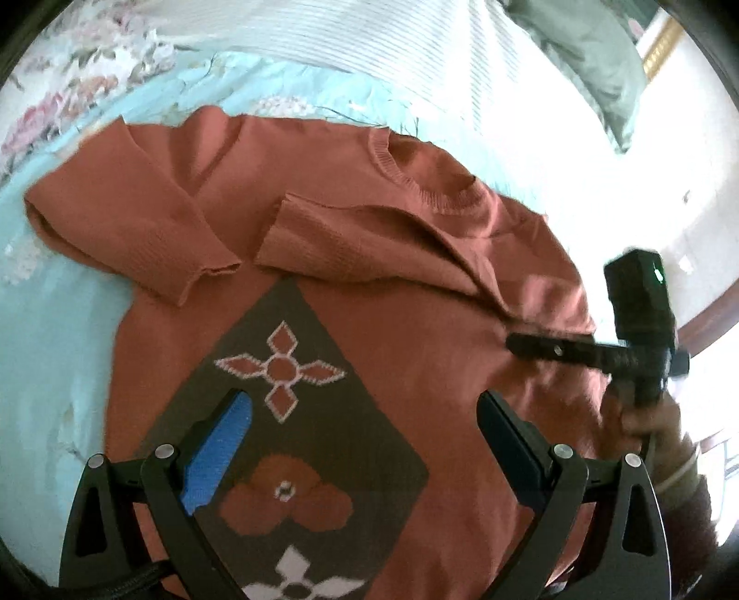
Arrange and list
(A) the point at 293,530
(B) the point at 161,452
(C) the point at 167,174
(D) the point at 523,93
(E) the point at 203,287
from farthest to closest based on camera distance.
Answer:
(D) the point at 523,93 > (C) the point at 167,174 > (E) the point at 203,287 > (A) the point at 293,530 > (B) the point at 161,452

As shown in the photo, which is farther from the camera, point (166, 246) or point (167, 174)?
point (167, 174)

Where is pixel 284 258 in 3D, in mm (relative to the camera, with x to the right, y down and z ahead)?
(-52, -34, 183)

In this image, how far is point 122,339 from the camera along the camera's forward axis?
119mm

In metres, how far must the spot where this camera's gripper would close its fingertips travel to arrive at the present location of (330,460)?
0.05

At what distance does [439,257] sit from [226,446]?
199mm

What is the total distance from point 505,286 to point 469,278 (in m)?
0.06

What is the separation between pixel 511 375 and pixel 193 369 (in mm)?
245

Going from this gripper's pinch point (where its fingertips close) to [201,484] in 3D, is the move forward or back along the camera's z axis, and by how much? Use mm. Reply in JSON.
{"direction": "back", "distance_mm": 68}

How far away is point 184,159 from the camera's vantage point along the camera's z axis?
0.18m

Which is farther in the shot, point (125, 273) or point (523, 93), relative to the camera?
point (523, 93)

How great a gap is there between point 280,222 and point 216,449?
0.478 ft

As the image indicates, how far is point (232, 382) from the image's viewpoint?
0.14 meters

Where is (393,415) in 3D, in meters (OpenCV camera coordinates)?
(0.019, 0.065, 0.169)

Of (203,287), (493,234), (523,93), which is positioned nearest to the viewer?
(203,287)

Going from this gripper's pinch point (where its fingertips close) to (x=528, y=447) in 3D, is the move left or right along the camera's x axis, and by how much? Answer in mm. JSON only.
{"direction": "right", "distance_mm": 51}

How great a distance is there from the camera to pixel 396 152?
29.5 cm

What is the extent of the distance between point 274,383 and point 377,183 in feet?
0.71

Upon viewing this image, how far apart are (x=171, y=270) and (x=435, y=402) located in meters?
0.18

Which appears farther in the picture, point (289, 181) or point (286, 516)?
point (289, 181)

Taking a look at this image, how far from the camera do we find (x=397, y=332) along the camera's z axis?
0.20 m

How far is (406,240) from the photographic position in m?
0.22

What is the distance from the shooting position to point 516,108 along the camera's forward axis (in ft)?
1.27

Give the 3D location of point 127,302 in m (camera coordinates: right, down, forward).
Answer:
(-0.148, -0.005, 0.134)

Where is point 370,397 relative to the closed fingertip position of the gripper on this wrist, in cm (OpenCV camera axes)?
(0.5, 1.8, 3.8)

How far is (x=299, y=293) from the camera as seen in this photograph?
0.601 feet

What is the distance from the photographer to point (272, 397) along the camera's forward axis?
0.15m
